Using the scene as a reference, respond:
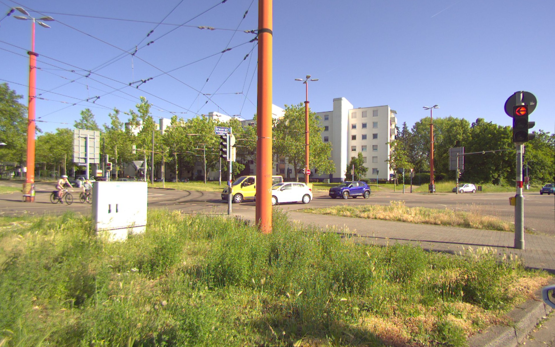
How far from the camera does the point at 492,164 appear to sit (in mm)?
58617

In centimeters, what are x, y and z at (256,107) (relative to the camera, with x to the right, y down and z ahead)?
(-61, -177, 764)

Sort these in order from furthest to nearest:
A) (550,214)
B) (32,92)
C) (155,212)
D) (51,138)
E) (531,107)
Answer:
1. (51,138)
2. (32,92)
3. (550,214)
4. (155,212)
5. (531,107)

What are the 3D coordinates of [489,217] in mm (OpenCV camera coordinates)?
(7224, 1392, 9806)

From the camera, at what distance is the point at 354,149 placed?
7286 centimetres

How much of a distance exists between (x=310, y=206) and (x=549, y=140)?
82.3 meters

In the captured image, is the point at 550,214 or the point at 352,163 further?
the point at 352,163

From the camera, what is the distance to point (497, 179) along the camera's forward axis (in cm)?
5948

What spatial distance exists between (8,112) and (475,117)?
108 metres

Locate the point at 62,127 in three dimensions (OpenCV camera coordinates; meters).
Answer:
(-48.75, -10.45, 64.02)

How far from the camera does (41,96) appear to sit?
20410mm

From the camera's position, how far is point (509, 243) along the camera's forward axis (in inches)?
267

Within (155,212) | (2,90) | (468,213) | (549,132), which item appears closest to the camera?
(155,212)

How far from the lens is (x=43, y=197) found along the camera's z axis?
21853 mm

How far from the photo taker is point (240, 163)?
75.6 m

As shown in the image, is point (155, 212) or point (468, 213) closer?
point (155, 212)

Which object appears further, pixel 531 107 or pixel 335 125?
pixel 335 125

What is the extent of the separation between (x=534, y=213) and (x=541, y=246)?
7782 mm

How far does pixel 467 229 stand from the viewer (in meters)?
8.74

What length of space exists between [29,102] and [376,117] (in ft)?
217

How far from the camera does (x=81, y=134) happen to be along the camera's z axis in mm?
29239

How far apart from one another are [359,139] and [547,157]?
130 feet

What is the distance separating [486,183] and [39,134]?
101423 millimetres
